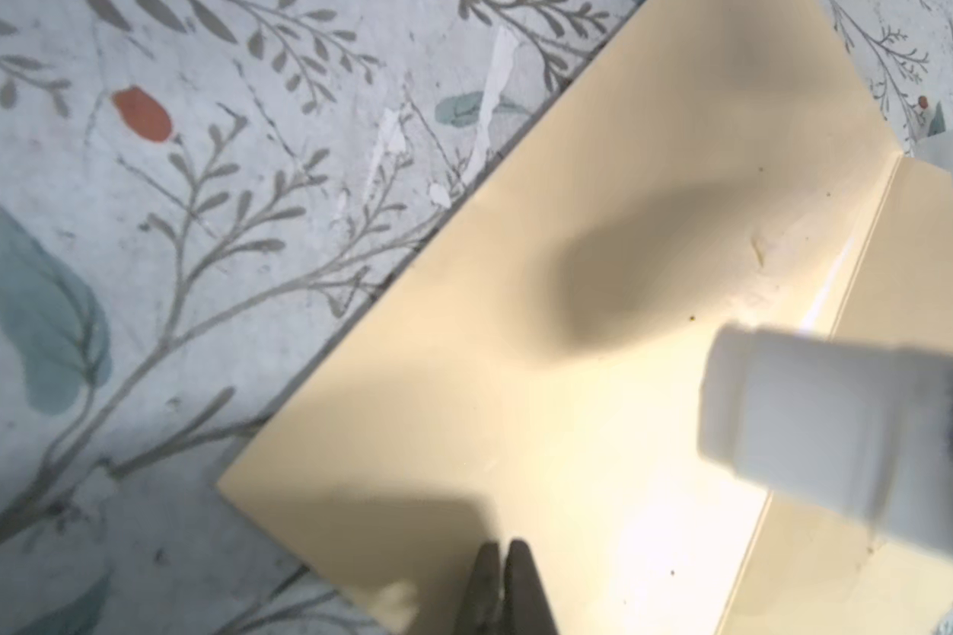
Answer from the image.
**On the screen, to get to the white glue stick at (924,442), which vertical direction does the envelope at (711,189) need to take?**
down

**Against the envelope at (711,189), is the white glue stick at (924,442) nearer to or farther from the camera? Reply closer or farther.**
closer

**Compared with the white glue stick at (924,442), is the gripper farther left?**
Yes.

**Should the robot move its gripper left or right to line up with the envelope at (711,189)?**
right

